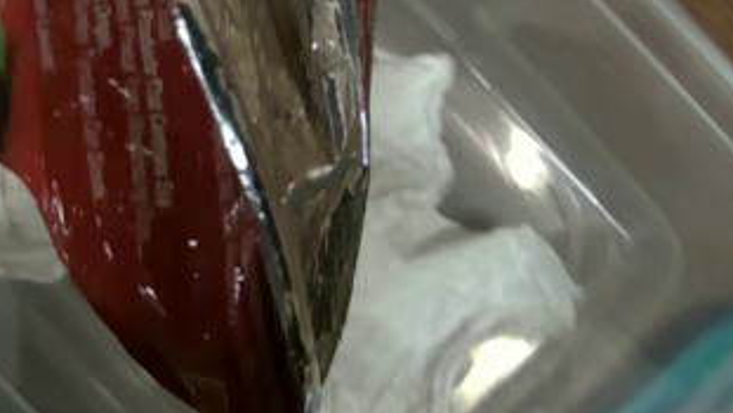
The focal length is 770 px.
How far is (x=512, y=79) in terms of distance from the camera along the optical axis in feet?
0.93

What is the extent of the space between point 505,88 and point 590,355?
0.10 meters

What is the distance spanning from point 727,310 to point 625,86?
8.9 centimetres

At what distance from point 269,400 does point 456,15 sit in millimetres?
228

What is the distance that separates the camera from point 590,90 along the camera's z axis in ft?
0.96

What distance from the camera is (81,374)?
0.852 feet

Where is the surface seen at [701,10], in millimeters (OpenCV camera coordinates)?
(125, -74, 303)

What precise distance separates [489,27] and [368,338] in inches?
4.70

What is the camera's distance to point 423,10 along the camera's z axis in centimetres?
27.7

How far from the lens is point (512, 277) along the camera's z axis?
26.8 cm

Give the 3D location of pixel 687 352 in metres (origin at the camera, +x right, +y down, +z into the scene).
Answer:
(0.113, 0.052, 0.288)

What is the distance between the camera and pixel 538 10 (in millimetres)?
288

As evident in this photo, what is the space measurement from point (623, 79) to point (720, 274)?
0.08m

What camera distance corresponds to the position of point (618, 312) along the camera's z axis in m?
0.29

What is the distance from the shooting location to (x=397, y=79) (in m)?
0.27

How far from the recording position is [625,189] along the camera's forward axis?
11.45 inches

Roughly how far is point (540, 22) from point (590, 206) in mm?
69

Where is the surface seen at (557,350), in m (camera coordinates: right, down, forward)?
(0.067, 0.051, 0.282)
